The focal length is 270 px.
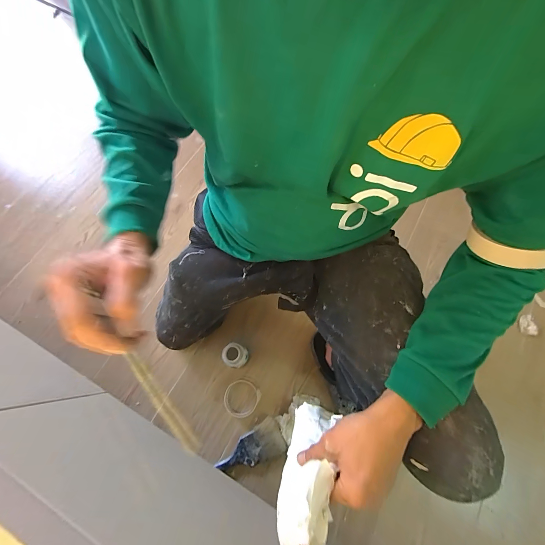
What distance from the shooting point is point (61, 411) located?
0.548 meters

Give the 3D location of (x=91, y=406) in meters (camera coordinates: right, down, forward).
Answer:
(-0.395, 0.292, 0.593)

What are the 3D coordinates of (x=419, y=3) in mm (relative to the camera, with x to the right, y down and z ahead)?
(73, -134, 135)

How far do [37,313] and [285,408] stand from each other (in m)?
0.767

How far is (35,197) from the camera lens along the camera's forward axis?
91.0cm

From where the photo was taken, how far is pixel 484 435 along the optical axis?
299 mm

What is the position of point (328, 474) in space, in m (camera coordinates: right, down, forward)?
(0.059, 0.214, 0.289)

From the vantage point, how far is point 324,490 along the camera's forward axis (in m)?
0.284

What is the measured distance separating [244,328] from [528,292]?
633mm

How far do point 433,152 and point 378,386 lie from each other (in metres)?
0.286

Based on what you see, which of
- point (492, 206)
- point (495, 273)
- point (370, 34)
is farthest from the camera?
point (495, 273)

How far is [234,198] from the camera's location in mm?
411

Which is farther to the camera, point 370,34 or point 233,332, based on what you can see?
point 233,332

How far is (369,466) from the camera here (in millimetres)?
274

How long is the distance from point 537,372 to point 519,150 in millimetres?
938

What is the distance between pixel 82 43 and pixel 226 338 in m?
0.671

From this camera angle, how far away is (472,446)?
29.5cm

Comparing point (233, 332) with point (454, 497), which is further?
point (233, 332)

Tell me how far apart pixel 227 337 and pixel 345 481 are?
1.831 ft

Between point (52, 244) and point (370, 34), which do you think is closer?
point (370, 34)

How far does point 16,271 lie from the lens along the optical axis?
822mm

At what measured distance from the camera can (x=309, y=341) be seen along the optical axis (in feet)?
2.568

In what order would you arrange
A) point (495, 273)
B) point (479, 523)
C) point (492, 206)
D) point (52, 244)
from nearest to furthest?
1. point (492, 206)
2. point (495, 273)
3. point (479, 523)
4. point (52, 244)
